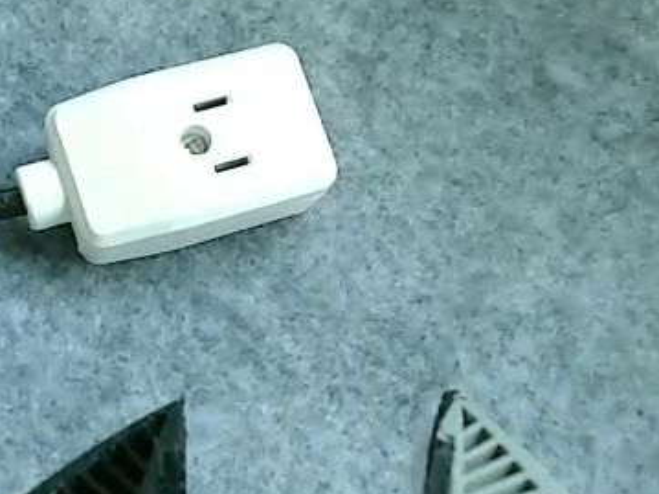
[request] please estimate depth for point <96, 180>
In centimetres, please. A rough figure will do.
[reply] 14 cm.
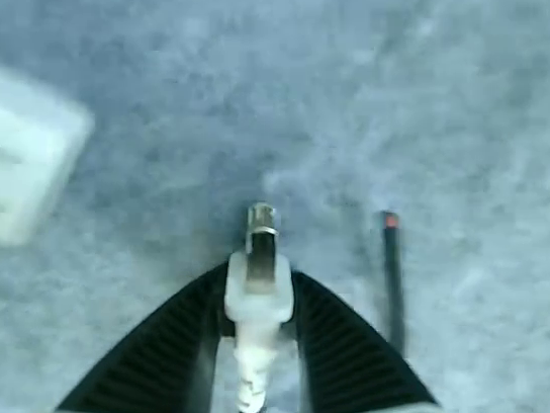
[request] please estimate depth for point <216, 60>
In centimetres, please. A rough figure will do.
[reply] 9 cm.
